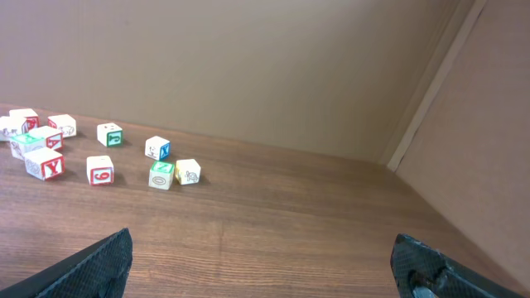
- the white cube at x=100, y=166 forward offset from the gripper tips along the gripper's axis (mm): 256
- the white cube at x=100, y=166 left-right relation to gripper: left
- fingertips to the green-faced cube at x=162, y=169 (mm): 343
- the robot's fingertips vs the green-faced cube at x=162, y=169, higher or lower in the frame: lower
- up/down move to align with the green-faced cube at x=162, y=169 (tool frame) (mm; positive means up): -125
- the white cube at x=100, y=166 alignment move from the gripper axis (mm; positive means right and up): [-229, -108]
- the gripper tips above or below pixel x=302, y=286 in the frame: above
